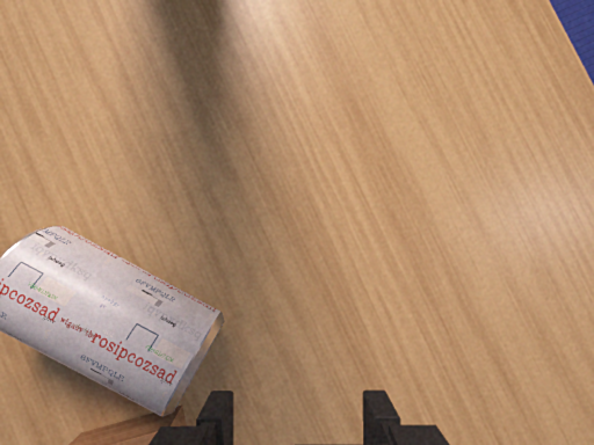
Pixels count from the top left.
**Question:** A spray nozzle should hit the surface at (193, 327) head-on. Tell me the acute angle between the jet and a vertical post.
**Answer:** Approx. 46 deg.

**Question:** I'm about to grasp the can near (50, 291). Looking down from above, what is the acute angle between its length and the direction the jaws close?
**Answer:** Approx. 29 deg.

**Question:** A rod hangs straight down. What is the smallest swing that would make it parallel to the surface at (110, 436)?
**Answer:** Approx. 0 deg.

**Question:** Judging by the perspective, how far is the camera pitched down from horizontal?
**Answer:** Approx. 83 deg.

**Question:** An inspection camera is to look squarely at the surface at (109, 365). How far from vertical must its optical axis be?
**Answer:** Approx. 20 deg.

